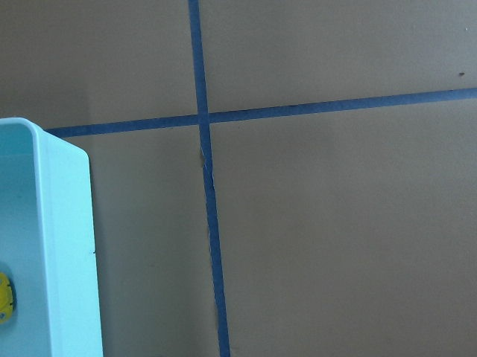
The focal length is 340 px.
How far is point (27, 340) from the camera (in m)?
0.330
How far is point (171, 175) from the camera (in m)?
0.339
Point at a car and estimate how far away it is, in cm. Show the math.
Location: (4, 297)
Endpoints: (7, 277), (7, 320)
Size in the image = 320 - 277 = 43 px
True size: about 3.9 cm
Distance from the camera = focal length * true size / size in the image = 340 * 3.9 / 43 = 30.8 cm
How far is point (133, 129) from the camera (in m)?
0.341
